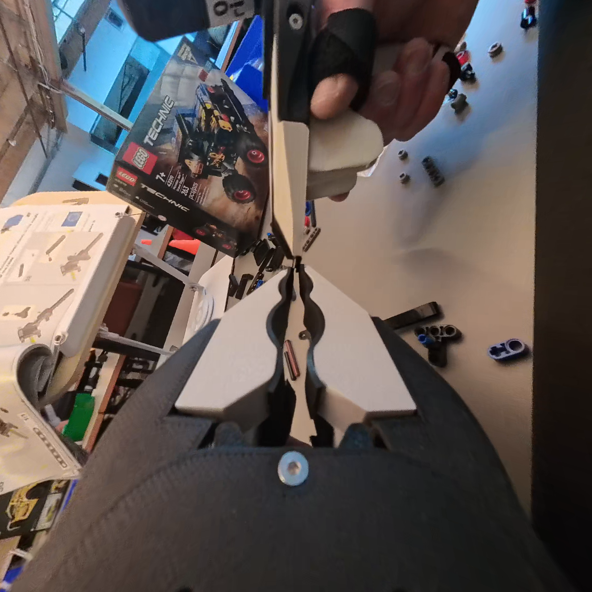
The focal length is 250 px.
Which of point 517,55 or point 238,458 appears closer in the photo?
point 238,458

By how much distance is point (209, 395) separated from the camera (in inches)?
2.65

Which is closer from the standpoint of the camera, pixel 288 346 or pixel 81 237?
pixel 288 346

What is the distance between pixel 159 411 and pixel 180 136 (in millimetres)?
381

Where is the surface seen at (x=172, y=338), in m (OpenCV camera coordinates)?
(-0.292, 0.100, 0.588)

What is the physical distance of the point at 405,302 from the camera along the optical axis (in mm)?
175

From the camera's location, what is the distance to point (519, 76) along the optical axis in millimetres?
165

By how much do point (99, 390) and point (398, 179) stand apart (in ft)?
6.859

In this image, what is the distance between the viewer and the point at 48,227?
15.05 inches

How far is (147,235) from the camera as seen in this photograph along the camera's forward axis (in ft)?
14.066

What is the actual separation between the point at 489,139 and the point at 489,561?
8.59 inches

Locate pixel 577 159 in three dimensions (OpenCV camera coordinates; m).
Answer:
(0.129, -0.062, 0.114)

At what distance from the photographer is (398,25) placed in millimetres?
134

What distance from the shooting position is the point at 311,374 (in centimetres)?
7.3

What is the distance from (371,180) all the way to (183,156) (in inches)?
9.82

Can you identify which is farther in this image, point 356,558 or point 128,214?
point 128,214

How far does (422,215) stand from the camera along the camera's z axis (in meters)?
0.186

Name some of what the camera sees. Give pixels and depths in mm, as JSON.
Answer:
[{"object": "grey table", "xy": [368, 256], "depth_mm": 214}, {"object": "black perforated mat", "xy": [564, 256], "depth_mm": 109}, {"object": "instruction booklet", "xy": [48, 256], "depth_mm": 353}]
